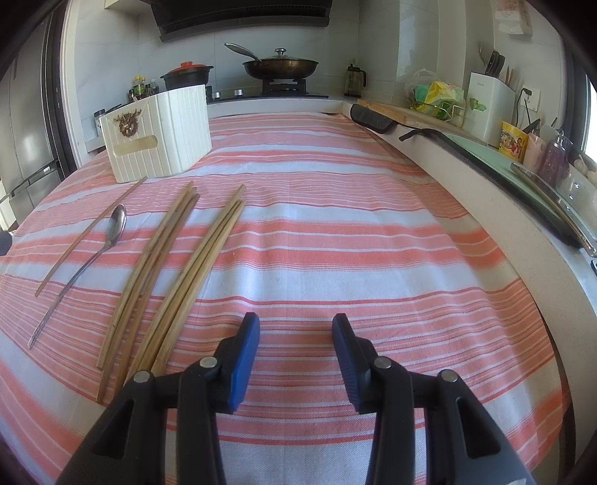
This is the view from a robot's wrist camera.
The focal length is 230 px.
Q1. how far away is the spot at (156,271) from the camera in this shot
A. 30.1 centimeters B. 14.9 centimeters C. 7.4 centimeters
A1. B. 14.9 centimeters

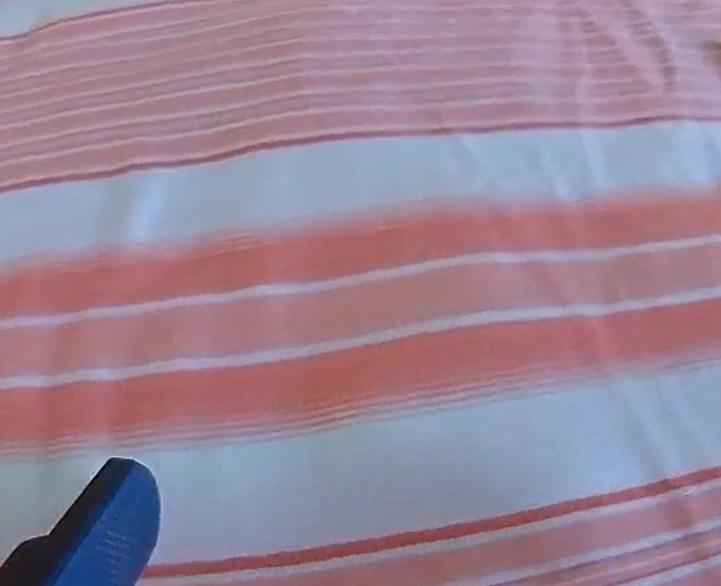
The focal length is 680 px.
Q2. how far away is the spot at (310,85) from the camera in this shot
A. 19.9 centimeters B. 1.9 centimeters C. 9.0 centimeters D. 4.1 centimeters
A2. A. 19.9 centimeters

